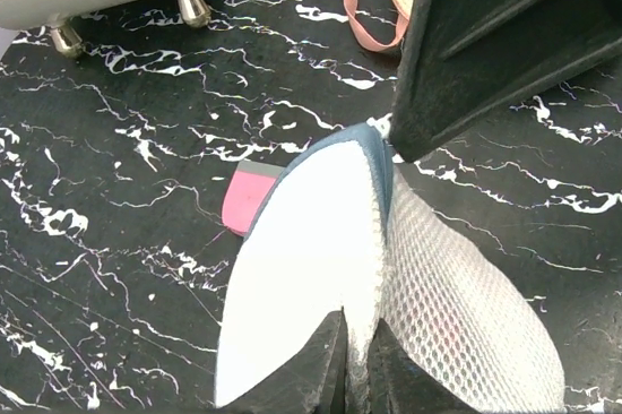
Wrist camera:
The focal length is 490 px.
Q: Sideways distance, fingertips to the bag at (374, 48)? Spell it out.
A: Right eight millimetres
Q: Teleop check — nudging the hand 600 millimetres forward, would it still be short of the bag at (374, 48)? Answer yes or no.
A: No
